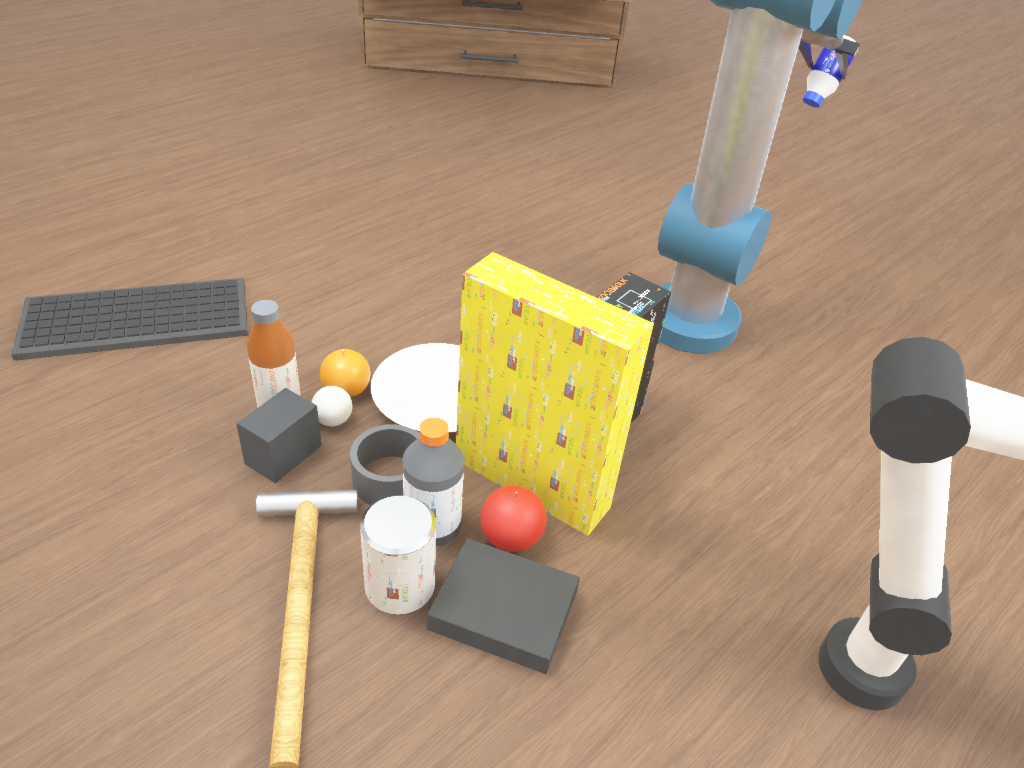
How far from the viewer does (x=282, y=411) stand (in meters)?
0.97

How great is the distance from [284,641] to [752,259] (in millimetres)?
794

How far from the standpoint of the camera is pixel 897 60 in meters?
2.25

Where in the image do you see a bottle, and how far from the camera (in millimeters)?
(436,476), 860 millimeters

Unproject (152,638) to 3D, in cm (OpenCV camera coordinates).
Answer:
(-35.7, 25.3, 82.5)

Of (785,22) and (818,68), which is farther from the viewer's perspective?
(818,68)

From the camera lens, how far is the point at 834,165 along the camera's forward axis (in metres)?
1.74

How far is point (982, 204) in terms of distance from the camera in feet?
5.43

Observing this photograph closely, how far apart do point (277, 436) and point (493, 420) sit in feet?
0.81

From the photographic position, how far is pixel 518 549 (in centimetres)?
90.8

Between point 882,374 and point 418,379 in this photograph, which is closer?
point 882,374

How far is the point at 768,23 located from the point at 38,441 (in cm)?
98.4

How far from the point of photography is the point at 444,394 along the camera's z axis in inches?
43.95

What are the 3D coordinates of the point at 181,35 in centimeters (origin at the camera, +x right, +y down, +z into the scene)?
(-79.9, -84.2, 200.9)

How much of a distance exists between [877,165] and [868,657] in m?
1.27

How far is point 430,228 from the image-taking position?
1.44m

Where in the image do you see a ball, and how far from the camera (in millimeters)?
[332,405], 1028 millimeters

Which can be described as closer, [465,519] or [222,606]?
[222,606]

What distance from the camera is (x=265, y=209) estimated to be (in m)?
1.44
